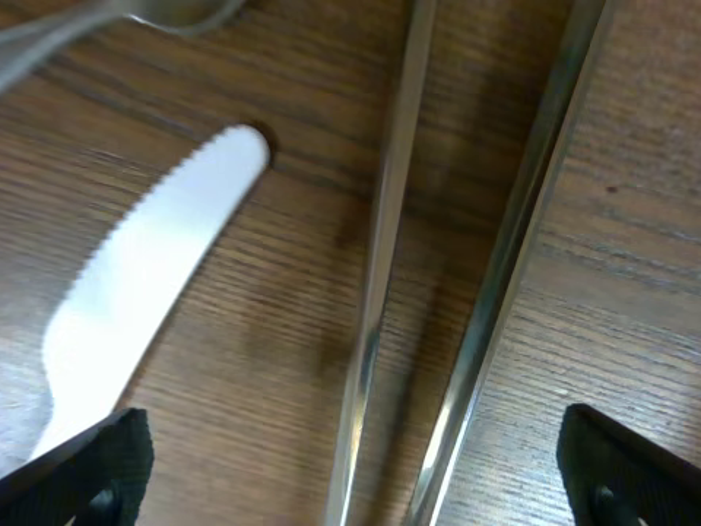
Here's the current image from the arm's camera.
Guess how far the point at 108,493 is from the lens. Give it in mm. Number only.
81

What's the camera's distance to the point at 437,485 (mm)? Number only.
123

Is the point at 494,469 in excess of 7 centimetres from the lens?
yes

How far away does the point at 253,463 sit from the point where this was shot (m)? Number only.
0.123

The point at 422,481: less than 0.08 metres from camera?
no

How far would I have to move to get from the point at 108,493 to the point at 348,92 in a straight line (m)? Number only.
0.088

